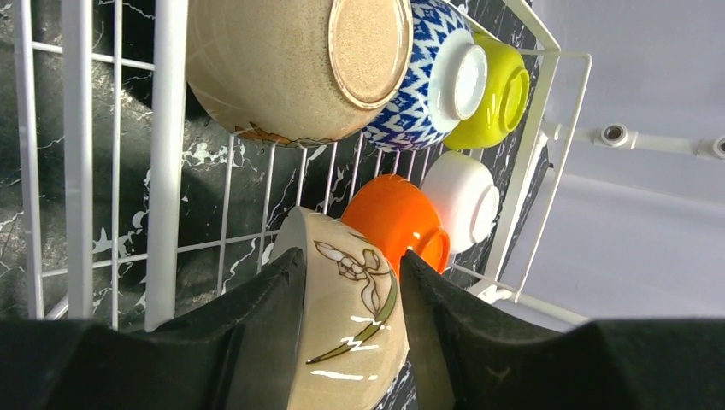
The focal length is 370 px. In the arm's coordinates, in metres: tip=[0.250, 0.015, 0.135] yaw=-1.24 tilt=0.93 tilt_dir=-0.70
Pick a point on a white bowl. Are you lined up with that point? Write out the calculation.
White bowl: pixel (459, 188)
Spot straight below the gripper: (350, 252)
Gap right in the image: about 0.203 m
Gap up in the image: about -0.049 m, ignoring height (the point only appears above the landing spot because of the viewpoint)
Image right, in the arm's axes = (cos(yaw), sin(yaw)) = (cos(-1.24), sin(-1.24)) = (0.325, -0.946)
Image up, in the arm's axes = (-sin(yaw), cos(yaw)) = (0.946, 0.325)
Move = gap right * image right + gap up * image up = 0.203 * (0.325, -0.946) + (-0.049) * (0.946, 0.325) = (0.020, -0.208) m
Target = tip + move = (0.250, 0.015) + (0.020, -0.208) = (0.270, -0.193) m
Distance to move = sqrt(0.020^2 + (-0.208)^2) = 0.209 m
Lined up (within 0.02 m)? 0.209 >= 0.02, so no
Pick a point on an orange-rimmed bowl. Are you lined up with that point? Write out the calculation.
Orange-rimmed bowl: pixel (391, 213)
Spot straight below the gripper: (350, 252)
Gap right in the image: about 0.101 m
Gap up in the image: about -0.037 m, ignoring height (the point only appears above the landing spot because of the viewpoint)
Image right, in the arm's axes = (cos(yaw), sin(yaw)) = (cos(-1.24), sin(-1.24)) = (0.325, -0.946)
Image up, in the arm's axes = (-sin(yaw), cos(yaw)) = (0.946, 0.325)
Move = gap right * image right + gap up * image up = 0.101 * (0.325, -0.946) + (-0.037) * (0.946, 0.325) = (-0.002, -0.108) m
Target = tip + move = (0.250, 0.015) + (-0.002, -0.108) = (0.248, -0.093) m
Distance to move = sqrt((-0.002)^2 + (-0.108)^2) = 0.108 m
Lined up (within 0.02 m)? 0.108 >= 0.02, so no
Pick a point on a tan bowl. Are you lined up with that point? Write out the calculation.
Tan bowl: pixel (297, 61)
Spot straight below the gripper: (350, 252)
Gap right in the image: about 0.000 m
Gap up in the image: about 0.071 m
Image right, in the arm's axes = (cos(yaw), sin(yaw)) = (cos(-1.24), sin(-1.24)) = (0.325, -0.946)
Image up, in the arm's axes = (-sin(yaw), cos(yaw)) = (0.946, 0.325)
Move = gap right * image right + gap up * image up = 0.000 * (0.325, -0.946) + 0.071 * (0.946, 0.325) = (0.067, 0.023) m
Target = tip + move = (0.250, 0.015) + (0.067, 0.023) = (0.317, 0.038) m
Distance to move = sqrt(0.067^2 + 0.023^2) = 0.071 m
Lined up (within 0.02 m)? 0.071 >= 0.02, so no
